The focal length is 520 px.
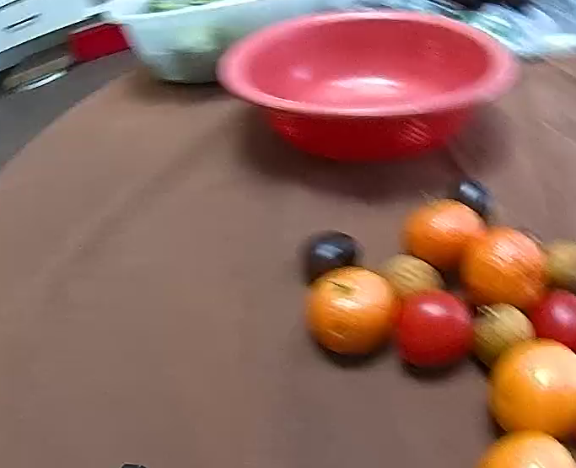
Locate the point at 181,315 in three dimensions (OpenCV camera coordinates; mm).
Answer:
(-54, 39, 256)

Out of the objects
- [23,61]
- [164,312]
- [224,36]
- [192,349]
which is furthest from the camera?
[23,61]

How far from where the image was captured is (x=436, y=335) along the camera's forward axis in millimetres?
197

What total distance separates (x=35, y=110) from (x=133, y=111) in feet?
5.211

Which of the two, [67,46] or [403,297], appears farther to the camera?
[67,46]

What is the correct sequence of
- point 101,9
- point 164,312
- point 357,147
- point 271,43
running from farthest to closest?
point 101,9 → point 271,43 → point 357,147 → point 164,312

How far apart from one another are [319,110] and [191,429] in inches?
6.86

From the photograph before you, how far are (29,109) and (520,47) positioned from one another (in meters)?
1.861

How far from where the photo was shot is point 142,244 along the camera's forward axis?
0.997ft

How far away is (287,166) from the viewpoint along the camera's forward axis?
1.124 ft

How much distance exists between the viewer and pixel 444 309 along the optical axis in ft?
0.663

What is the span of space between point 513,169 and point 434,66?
0.124m

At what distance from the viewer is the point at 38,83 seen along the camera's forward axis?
6.493 feet

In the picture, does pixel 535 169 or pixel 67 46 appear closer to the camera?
pixel 535 169

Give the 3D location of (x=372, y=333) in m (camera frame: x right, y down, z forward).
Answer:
(0.034, 0.040, 0.207)

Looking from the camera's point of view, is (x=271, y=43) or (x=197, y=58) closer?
(x=271, y=43)

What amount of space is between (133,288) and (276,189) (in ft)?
0.350

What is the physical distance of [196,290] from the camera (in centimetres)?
26.8

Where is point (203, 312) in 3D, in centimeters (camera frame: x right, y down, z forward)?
(-4.2, 3.8, 25.5)

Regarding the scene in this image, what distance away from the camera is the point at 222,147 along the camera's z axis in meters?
0.373

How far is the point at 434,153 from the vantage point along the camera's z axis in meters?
0.335

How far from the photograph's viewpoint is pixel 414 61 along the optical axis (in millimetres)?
403

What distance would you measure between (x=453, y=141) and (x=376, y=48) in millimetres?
119
